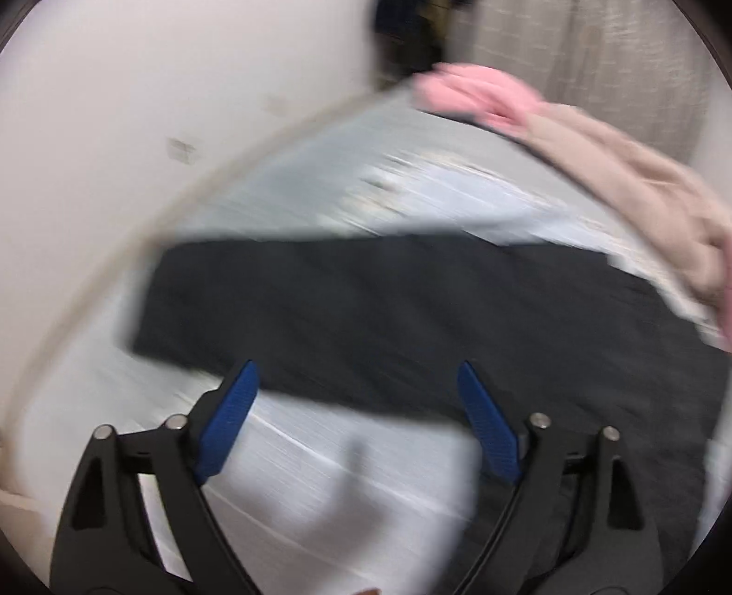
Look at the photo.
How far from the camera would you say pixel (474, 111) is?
0.600 meters
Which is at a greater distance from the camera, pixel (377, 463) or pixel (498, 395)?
pixel (377, 463)
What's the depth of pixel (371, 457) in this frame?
0.169 meters
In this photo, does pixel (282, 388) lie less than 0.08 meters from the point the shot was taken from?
no
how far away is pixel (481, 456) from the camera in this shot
0.174 meters
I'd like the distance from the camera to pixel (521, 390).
0.183 meters
